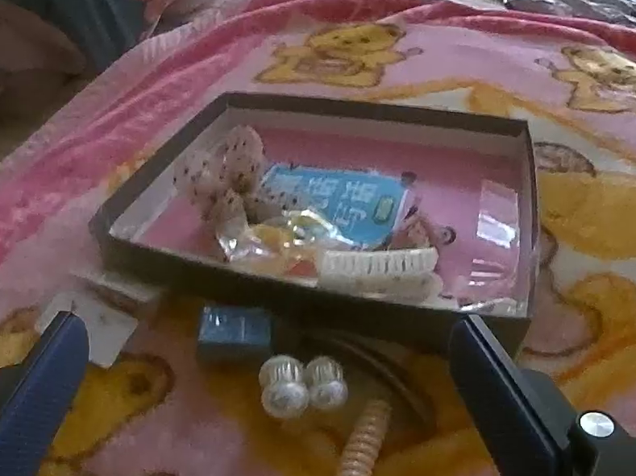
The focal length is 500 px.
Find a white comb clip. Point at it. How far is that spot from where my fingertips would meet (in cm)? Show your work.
Where the fingertips would meet: at (271, 325), depth ≈ 12.9 cm
White comb clip: at (400, 271), depth ≈ 27.5 cm
Ahead = object depth − fingertip depth = 27.5 − 12.9 = 14.6 cm
Right of the fingertips ≈ 7.5 cm
Down from the fingertips ≈ 1.1 cm
Straight-line distance = √(ahead² + right² + down²) = √(14.6² + 7.5² + 1.1²) = 16.5 cm
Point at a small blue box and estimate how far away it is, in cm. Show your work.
Pixel: (234, 333)
Edge pixels: (198, 334), (272, 334)
Apparent span = 272 − 198 = 74 px
True span ≈ 4.2 cm
Depth = focal length × true span ÷ apparent span = 500 × 4.2 ÷ 74 = 28.4 cm
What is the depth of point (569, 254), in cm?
31.0
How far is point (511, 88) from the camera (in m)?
0.519
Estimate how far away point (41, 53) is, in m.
0.655
